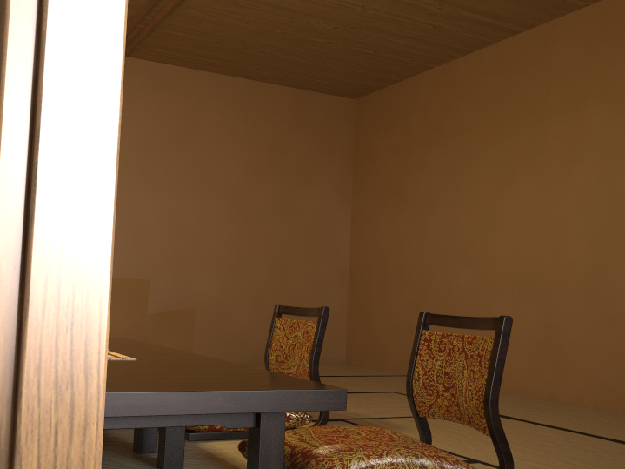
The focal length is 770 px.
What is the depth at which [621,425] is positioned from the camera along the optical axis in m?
4.00

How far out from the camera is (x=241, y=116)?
22.2ft

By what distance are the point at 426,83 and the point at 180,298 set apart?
2705 millimetres

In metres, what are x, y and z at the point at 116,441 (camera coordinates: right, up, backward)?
(-0.75, -0.79, -2.90)

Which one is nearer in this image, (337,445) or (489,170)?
(337,445)

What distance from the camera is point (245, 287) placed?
6701mm

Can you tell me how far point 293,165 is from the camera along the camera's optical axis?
6997mm

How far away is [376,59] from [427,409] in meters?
4.06

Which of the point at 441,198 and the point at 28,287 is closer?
the point at 28,287

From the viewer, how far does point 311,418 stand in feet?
10.4

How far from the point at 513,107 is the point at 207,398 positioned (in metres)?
4.31

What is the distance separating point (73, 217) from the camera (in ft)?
0.75

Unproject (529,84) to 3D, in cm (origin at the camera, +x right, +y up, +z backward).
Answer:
(148, 102, -534)

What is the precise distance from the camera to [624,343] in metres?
4.47

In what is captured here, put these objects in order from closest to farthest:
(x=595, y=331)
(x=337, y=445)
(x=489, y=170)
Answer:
(x=337, y=445), (x=595, y=331), (x=489, y=170)

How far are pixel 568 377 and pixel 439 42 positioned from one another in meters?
2.55

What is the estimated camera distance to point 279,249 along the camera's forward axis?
6.88 meters

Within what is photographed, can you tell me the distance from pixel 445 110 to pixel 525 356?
2.07 metres

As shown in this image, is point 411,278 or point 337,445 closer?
point 337,445

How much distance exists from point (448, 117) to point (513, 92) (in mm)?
716

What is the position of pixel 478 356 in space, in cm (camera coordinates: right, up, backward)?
(51, -38, -238)

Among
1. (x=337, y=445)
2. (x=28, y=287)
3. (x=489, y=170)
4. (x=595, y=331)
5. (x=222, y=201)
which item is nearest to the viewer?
(x=28, y=287)

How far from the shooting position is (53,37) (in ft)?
0.76
